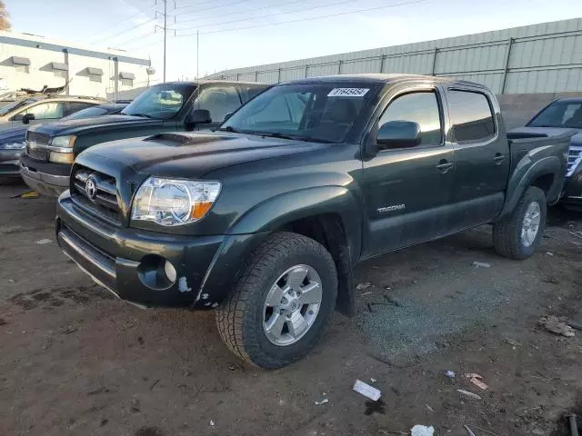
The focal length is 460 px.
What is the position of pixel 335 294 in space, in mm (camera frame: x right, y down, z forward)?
(298, 519, 3104)

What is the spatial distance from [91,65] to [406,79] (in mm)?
43717

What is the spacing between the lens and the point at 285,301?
9.42ft

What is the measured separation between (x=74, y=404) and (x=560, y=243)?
5950 millimetres

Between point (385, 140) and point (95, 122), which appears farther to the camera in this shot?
point (95, 122)

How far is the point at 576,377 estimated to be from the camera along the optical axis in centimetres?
299

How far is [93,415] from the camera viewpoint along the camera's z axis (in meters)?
2.45

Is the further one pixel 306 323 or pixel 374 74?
pixel 374 74

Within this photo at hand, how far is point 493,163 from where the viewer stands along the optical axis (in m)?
4.41

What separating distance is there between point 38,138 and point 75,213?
335 centimetres

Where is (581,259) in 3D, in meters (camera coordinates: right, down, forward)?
(3.44, 0.49, 5.44)

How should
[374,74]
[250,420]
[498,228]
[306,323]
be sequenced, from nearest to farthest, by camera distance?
1. [250,420]
2. [306,323]
3. [374,74]
4. [498,228]

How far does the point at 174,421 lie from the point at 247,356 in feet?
1.73

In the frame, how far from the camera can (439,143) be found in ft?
12.6

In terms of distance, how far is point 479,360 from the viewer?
124 inches

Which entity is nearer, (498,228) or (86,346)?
(86,346)

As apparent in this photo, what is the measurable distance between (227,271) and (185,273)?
0.75 ft

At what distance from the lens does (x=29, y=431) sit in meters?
2.31

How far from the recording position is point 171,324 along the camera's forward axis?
11.4ft

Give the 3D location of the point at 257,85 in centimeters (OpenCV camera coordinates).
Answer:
(-53, -212, 736)

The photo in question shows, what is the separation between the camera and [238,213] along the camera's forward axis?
2535 mm

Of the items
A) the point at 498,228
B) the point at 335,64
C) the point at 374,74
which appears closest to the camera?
the point at 374,74

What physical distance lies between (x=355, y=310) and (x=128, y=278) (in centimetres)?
179
